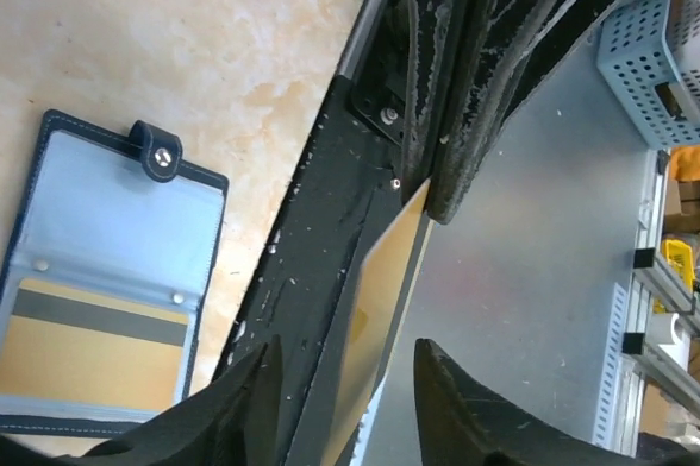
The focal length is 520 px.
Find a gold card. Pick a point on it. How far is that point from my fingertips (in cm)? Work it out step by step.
Where the fingertips would meet: pixel (346, 352), depth ≈ 14.9 cm
Gold card: pixel (91, 345), depth ≈ 25.8 cm
Ahead = object depth - fingertip depth = 25.8 - 14.9 = 10.9 cm
Right of the fingertips ≈ -12.9 cm
Down from the fingertips ≈ 1.1 cm
Straight-line distance = sqrt(ahead^2 + right^2 + down^2) = sqrt(10.9^2 + (-12.9)^2 + 1.1^2) = 16.9 cm
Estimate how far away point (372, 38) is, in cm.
39.9
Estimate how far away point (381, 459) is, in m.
0.387
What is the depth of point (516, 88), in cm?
12.0
